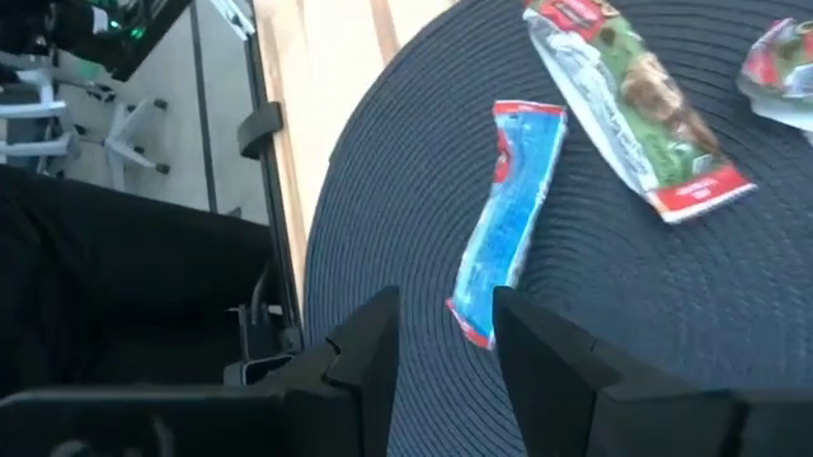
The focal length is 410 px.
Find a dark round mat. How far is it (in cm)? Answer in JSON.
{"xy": [762, 370], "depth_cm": 15.8}
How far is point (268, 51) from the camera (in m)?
0.37
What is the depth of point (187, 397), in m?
0.04
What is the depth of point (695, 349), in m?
0.17
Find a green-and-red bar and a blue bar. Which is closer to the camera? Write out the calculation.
Green-and-red bar: pixel (635, 107), depth ≈ 17.2 cm
Blue bar: pixel (511, 220), depth ≈ 19.5 cm
Compare the depths: 17.2 < 19.5
Answer: green-and-red bar
